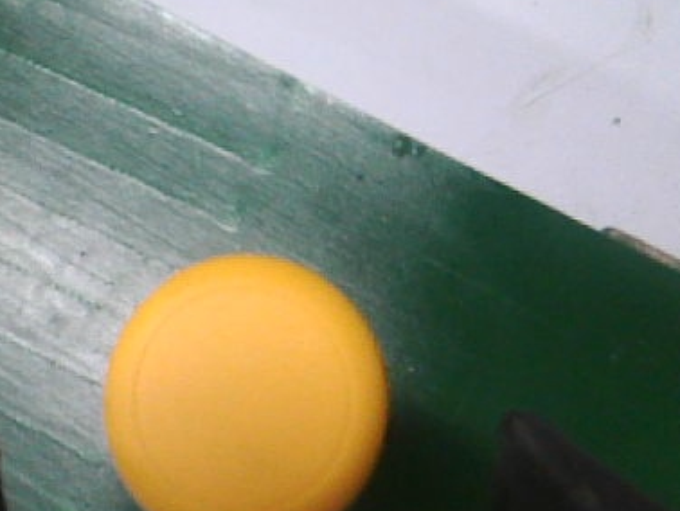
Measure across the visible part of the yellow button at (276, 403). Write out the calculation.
Actual size ≈ 3.8 cm
Opposite edges: (107, 403), (387, 403)
Apparent size = 387 - 107 = 280 px
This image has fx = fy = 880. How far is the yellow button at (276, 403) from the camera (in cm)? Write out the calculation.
Distance = focal length * actual size / apparent size = 880 * 3.8 / 280 = 11.9 cm
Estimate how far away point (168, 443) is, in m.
0.116
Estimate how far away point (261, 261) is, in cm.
12.7
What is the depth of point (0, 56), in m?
0.209
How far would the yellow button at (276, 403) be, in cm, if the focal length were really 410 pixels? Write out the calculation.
Distance = focal length * actual size / apparent size = 410 * 3.8 / 280 = 5.6 cm
